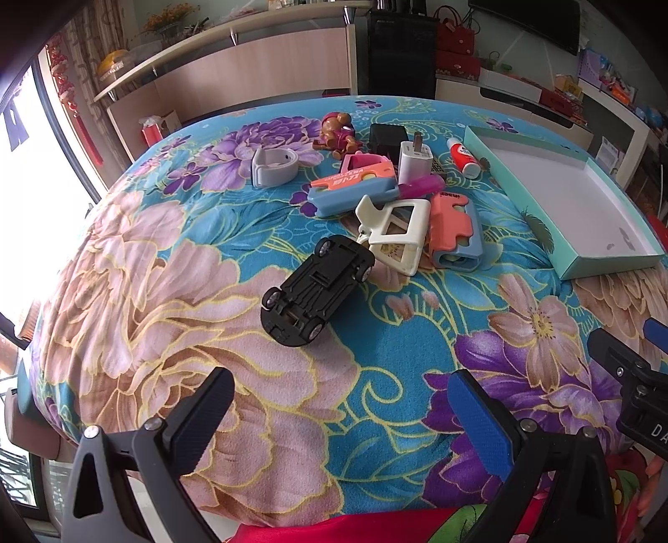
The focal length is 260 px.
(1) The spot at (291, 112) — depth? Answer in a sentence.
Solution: The spot at (291, 112) has a depth from the camera of 357 millimetres.
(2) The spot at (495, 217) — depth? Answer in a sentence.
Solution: The spot at (495, 217) has a depth from the camera of 194 millimetres.
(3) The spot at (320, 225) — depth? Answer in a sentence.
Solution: The spot at (320, 225) has a depth from the camera of 196 millimetres.
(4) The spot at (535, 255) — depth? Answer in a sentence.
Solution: The spot at (535, 255) has a depth from the camera of 169 millimetres.
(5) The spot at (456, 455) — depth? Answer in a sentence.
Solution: The spot at (456, 455) has a depth from the camera of 105 millimetres.
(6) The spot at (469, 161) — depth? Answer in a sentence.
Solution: The spot at (469, 161) has a depth from the camera of 219 millimetres.
